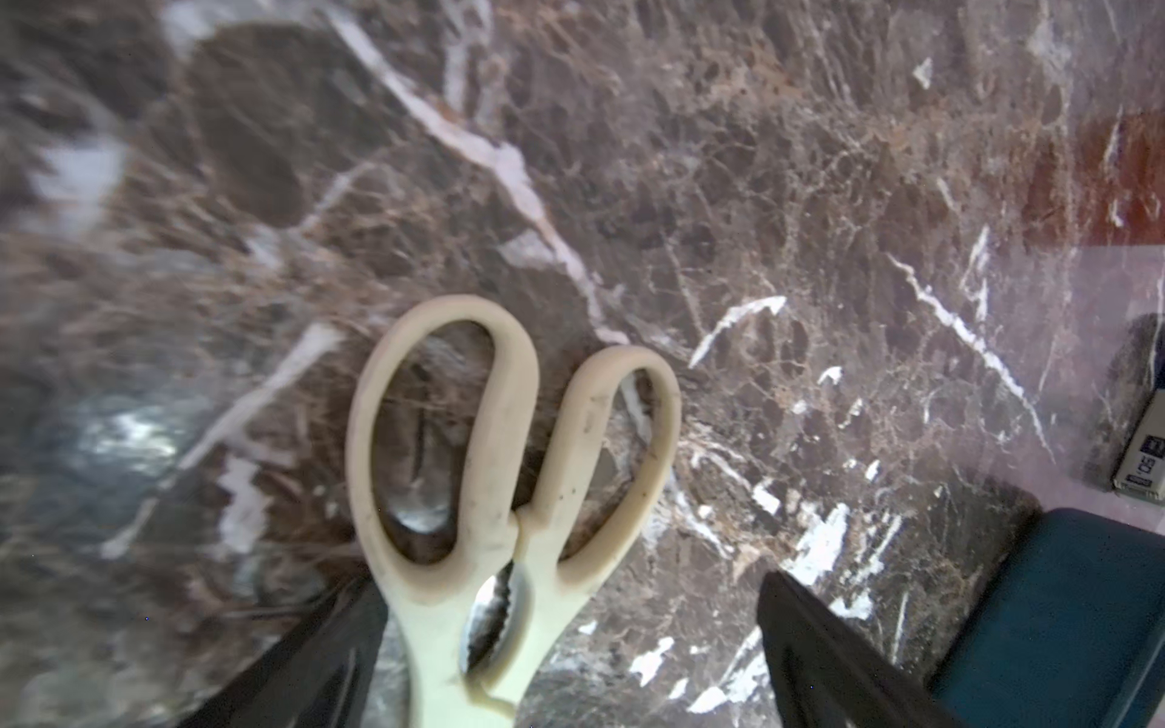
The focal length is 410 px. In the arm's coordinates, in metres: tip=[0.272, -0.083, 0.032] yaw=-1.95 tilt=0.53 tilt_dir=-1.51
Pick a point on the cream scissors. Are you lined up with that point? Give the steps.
Cream scissors: pixel (497, 522)
Going straight down, the gripper lands at: (543, 554)
Error right in the image ≈ -0.012 m
Error up in the image ≈ 0.015 m
Image right, in the arm's axes = (cos(yaw), sin(yaw)) = (cos(-1.95), sin(-1.95)) = (-0.370, -0.929)
Image up, in the arm's axes = (-sin(yaw), cos(yaw)) = (0.929, -0.370)
Move = error right · image right + error up · image up = -0.012 · (-0.370, -0.929) + 0.015 · (0.929, -0.370) = (0.018, 0.006) m
New position = tip + move = (0.272, -0.083) + (0.018, 0.006) = (0.290, -0.077) m
Distance to move = √(0.018² + 0.006²) = 0.019 m
Lined up (within 0.02 m)? 0.019 < 0.02, so yes
